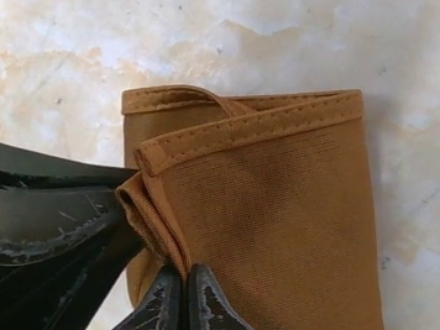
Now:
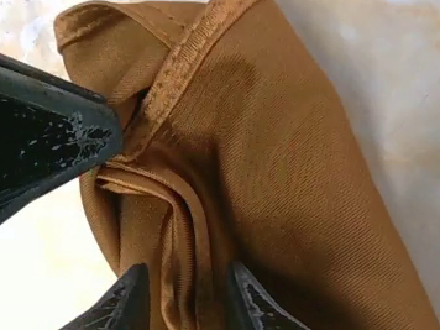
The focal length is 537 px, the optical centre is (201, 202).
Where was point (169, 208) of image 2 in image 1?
moved
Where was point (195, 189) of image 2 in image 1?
moved
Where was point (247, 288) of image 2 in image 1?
on the gripper
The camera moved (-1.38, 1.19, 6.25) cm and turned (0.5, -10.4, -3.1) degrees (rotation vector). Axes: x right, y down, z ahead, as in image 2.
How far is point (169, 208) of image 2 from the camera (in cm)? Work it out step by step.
Match in image 1: it moved, so can't triangulate
Estimated depth: about 14.6 cm
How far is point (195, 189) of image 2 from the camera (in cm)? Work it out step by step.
Match in image 1: it moved, so can't triangulate
Estimated depth: about 14.4 cm
